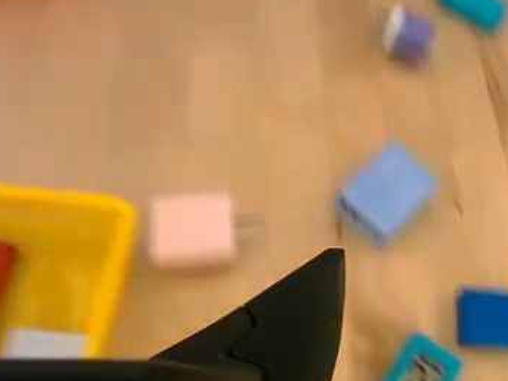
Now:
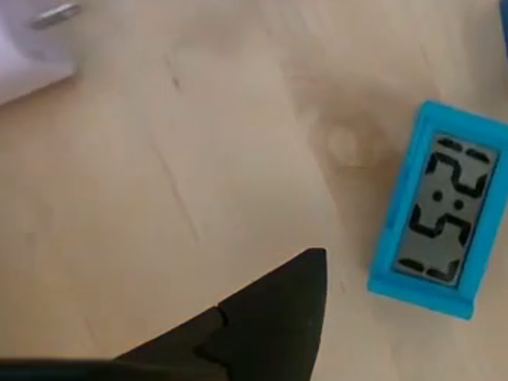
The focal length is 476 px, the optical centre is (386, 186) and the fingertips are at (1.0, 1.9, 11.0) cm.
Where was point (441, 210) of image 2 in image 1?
out of view
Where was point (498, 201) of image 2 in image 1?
out of view
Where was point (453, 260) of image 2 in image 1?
out of view
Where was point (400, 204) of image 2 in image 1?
out of view
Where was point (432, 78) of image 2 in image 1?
[417, 323]
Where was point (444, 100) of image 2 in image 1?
[424, 334]
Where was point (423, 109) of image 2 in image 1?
[415, 335]
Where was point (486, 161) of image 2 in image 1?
[439, 373]
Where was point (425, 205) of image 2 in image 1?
out of view
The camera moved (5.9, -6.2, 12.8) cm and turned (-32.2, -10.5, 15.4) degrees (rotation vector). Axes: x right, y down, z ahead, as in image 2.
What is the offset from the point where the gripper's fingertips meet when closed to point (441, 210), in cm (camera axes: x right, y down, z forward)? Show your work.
Same point in image 1: out of view, so can't triangulate
Estimated depth ≈ 15.3 cm
Right of the camera = (x - centre x) × depth / focal length = (441 - 386) × 15.3 / 476 = 1.8 cm
Down from the camera = (y - centre y) × depth / focal length = (210 - 186) × 15.3 / 476 = 0.8 cm
From the fingertips = (right, down, depth) - fingertips = (1.8, 0.8, 15.3) - (1.0, 1.9, 11.0) = (0.8, -1.1, 4.3) cm
Between the fingers? no
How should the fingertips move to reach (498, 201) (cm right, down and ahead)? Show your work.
Same point in image 1: out of view, so can't triangulate
Estimated depth ≈ 15.1 cm
Right of the camera = (x - centre x) × depth / focal length = (498 - 386) × 15.1 / 476 = 3.6 cm
Down from the camera = (y - centre y) × depth / focal length = (201 - 186) × 15.1 / 476 = 0.5 cm
From the fingertips = (right, down, depth) - fingertips = (3.6, 0.5, 15.1) - (1.0, 1.9, 11.0) = (2.6, -1.4, 4.1) cm
Between the fingers? no
